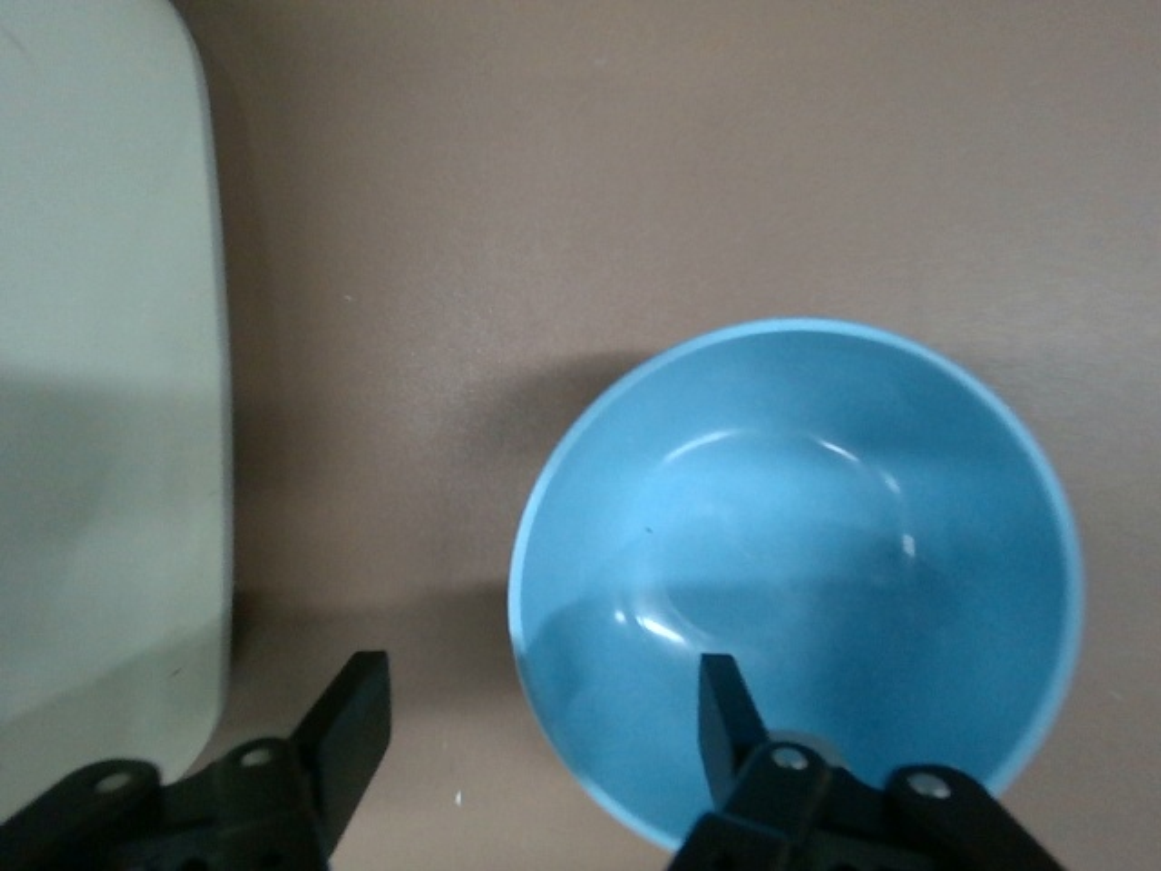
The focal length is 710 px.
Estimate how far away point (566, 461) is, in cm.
17.8
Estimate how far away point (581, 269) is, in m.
0.217
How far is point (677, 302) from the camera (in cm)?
21.8
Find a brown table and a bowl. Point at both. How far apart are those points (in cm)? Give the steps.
Brown table: at (599, 200), depth: about 21.6 cm
Bowl: at (797, 574), depth: about 21.1 cm
Gap across the image: about 12.8 cm
Depth gap = 21.6 - 21.1 = 0.5 cm
Straight-line distance = sqrt(gap across the image^2 + depth gap^2) = sqrt(12.8^2 + 0.5^2) = 12.8 cm
